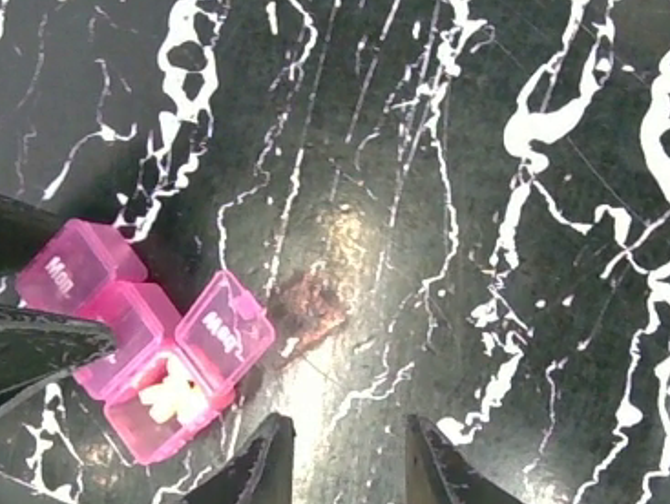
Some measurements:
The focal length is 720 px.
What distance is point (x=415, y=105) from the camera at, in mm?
238 mm
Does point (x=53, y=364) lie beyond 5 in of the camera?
yes
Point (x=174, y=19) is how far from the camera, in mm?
270 mm
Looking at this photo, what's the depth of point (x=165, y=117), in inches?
10.7 in
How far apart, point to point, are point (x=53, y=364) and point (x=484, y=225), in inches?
5.9 in
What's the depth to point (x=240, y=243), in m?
0.259 m
